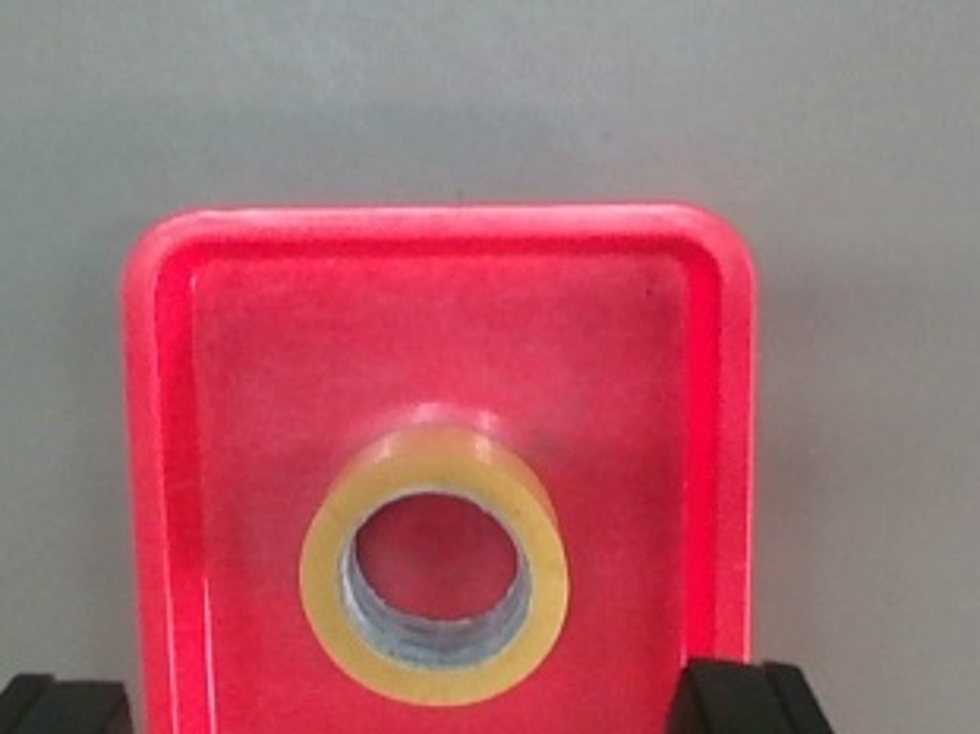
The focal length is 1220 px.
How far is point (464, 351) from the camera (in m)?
0.542
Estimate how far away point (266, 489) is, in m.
0.551
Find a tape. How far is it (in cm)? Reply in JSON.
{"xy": [430, 663], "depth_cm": 51.8}
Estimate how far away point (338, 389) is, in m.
0.544
